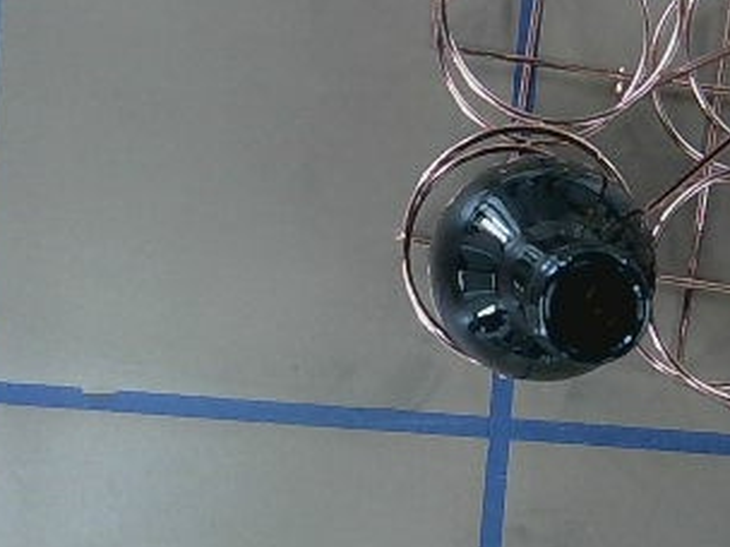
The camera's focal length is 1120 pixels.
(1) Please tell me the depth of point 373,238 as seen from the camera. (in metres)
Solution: It's about 0.507 metres away.
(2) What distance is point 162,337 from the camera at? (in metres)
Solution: 0.512 metres, roughly.
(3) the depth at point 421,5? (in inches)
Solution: Roughly 20.0 inches.
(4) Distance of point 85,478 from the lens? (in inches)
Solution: It's about 20.2 inches away.
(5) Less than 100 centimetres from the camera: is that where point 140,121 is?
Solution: yes
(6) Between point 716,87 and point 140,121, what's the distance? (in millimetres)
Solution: 259 millimetres or so.
